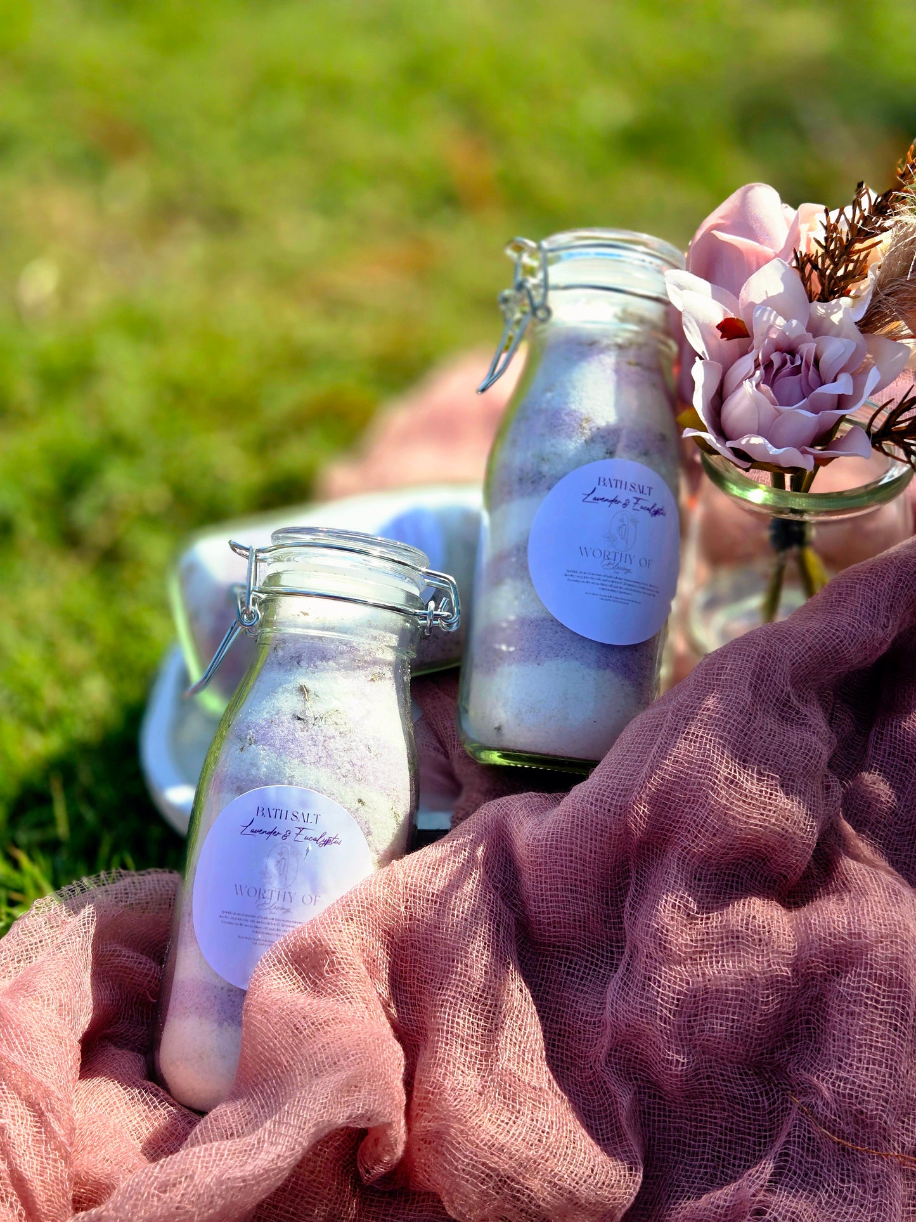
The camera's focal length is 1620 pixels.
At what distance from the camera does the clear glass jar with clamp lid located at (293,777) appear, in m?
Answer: 0.457
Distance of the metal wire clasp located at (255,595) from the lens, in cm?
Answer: 49.1
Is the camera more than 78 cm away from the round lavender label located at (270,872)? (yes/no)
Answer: No
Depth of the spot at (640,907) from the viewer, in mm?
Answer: 441
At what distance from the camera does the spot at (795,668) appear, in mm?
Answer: 456
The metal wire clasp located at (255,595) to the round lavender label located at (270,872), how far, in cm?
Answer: 8.7
